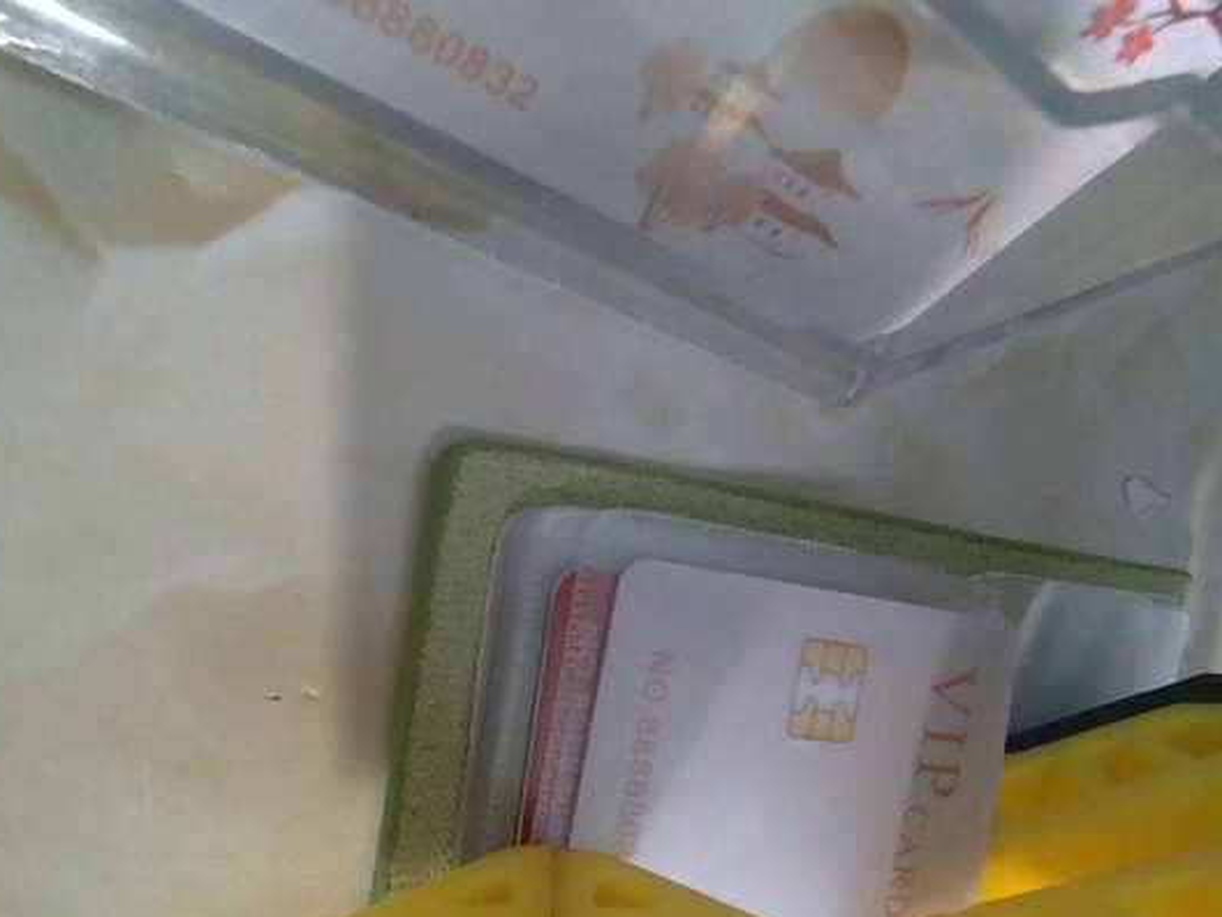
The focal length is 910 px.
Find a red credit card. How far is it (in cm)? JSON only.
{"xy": [584, 596], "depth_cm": 8.9}
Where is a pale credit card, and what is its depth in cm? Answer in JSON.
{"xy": [794, 758], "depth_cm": 10.0}
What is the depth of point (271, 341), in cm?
7.9
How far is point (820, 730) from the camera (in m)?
0.10
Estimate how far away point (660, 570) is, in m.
0.09
